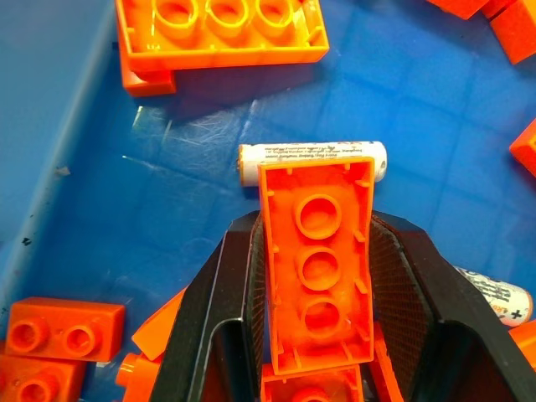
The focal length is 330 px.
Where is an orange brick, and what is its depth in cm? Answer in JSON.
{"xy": [54, 328], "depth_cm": 9.7}
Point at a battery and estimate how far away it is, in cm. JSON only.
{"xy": [252, 155], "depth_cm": 10.5}
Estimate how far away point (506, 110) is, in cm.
13.7
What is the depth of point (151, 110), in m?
0.11
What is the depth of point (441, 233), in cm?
12.8
